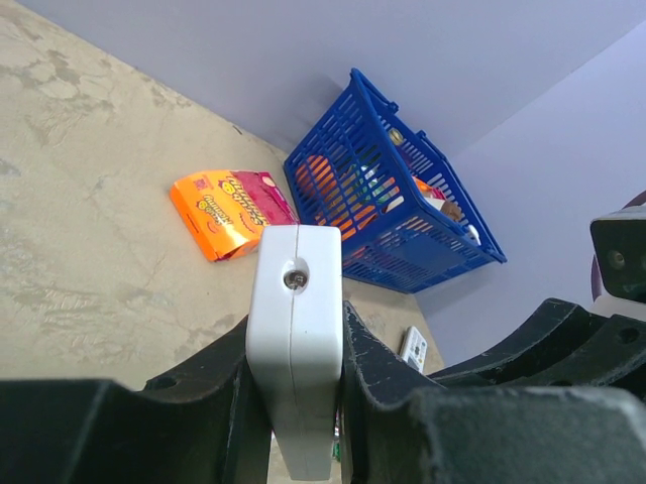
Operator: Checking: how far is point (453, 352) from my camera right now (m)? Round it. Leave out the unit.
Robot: 0.84
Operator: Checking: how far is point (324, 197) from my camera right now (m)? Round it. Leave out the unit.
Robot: 0.64
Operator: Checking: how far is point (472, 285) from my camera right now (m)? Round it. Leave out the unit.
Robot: 0.85
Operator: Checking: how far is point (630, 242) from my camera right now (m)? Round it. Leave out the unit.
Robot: 0.17
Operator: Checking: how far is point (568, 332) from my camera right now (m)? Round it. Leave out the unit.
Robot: 0.17
